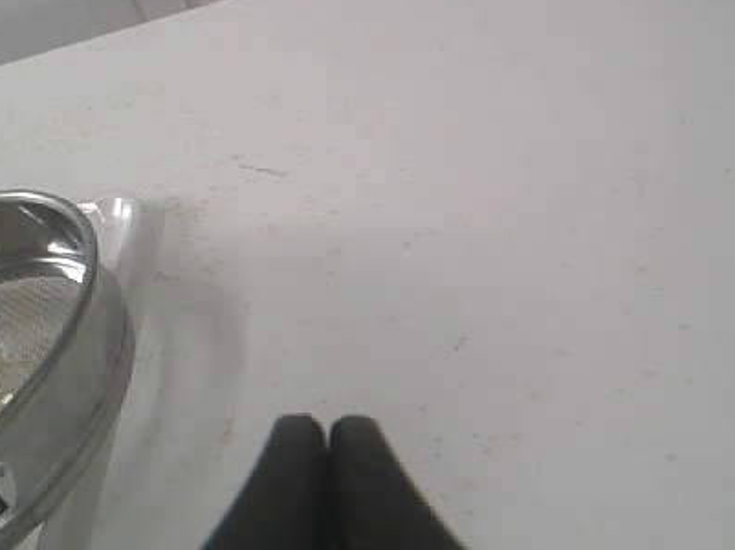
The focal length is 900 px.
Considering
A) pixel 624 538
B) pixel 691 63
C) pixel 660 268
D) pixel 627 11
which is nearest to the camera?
pixel 624 538

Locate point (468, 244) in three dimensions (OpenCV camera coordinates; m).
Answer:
(0.043, -0.013, 0.390)

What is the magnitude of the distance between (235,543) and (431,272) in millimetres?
299

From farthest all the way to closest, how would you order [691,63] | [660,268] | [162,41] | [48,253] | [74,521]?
1. [162,41]
2. [691,63]
3. [48,253]
4. [660,268]
5. [74,521]

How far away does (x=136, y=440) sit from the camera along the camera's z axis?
34.0 cm

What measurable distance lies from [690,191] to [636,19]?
0.538 ft

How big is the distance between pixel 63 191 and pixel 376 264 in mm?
209

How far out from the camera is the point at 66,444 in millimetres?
316

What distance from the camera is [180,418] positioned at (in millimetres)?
344

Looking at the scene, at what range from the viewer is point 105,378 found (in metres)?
0.34

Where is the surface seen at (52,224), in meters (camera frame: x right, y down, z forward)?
(-0.140, -0.022, 0.393)

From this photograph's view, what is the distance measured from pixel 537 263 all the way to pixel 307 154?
0.15m

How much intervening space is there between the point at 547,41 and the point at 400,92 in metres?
0.09

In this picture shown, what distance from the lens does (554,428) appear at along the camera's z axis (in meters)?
0.31

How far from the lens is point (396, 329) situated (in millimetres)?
358

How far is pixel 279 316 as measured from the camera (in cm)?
37.9

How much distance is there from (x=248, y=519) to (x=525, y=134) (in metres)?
0.38

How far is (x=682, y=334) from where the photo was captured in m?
0.33

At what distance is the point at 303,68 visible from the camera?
1.813ft

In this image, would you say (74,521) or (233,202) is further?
(233,202)

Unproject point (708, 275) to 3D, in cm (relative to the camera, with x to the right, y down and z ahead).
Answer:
(12.6, 0.0, 34.7)

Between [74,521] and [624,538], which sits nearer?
[624,538]

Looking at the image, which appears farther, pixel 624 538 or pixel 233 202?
pixel 233 202
